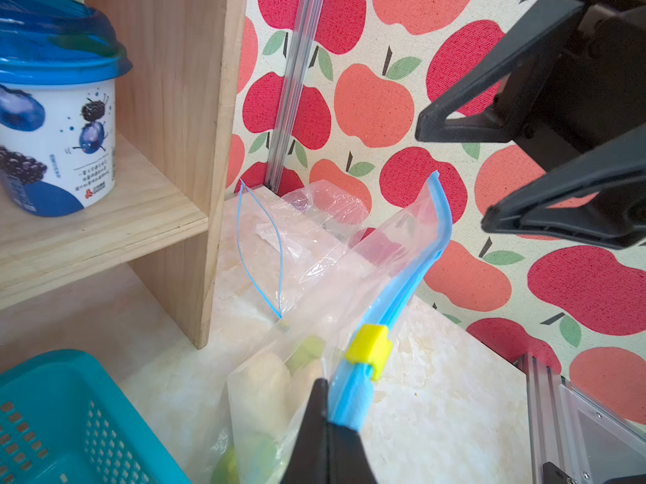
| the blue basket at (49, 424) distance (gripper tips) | 29.4 centimetres |
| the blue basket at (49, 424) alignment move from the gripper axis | 24.0 centimetres left; 15.2 centimetres down |
